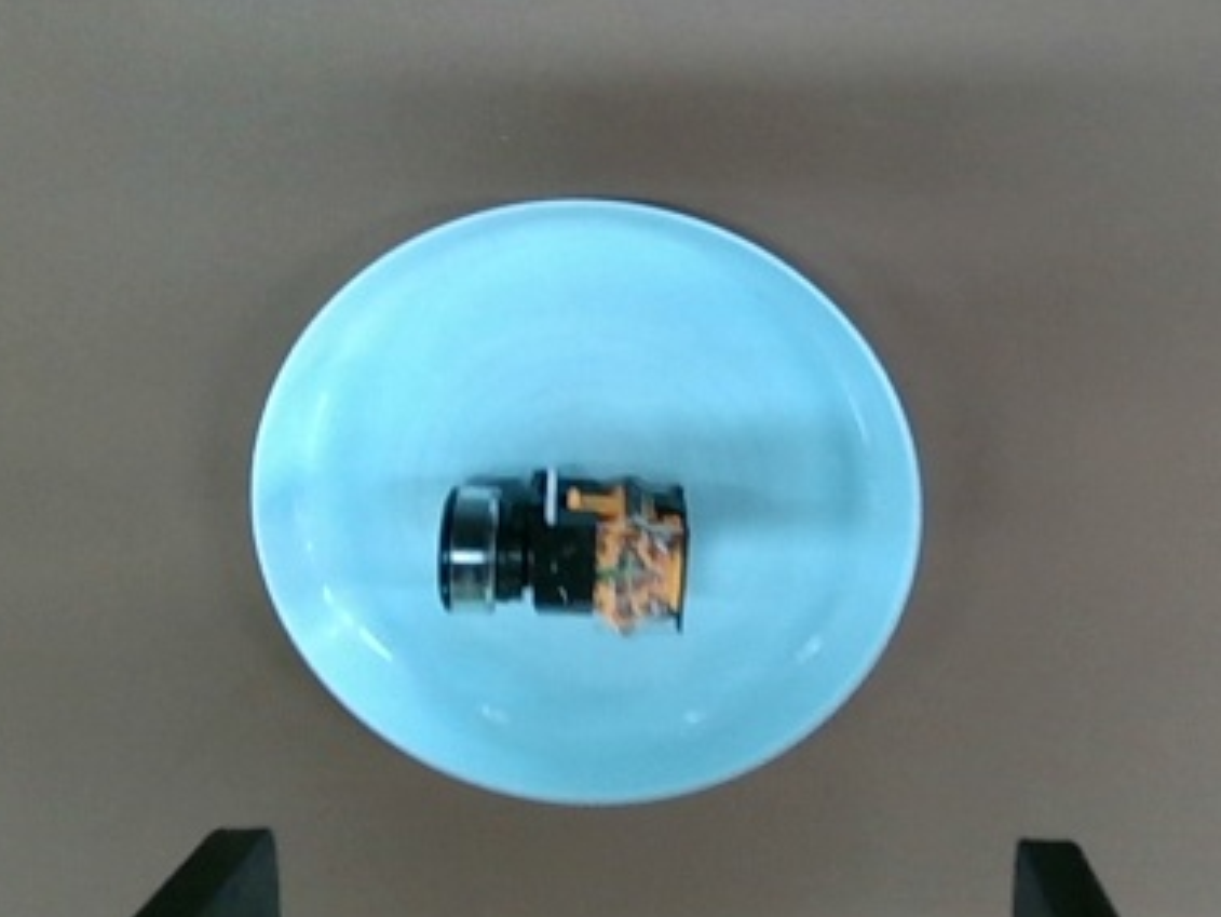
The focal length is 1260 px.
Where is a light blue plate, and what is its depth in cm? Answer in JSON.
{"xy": [607, 341], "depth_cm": 34.6}
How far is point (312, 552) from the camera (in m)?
0.358
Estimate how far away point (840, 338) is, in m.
0.336
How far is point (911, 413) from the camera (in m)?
0.359
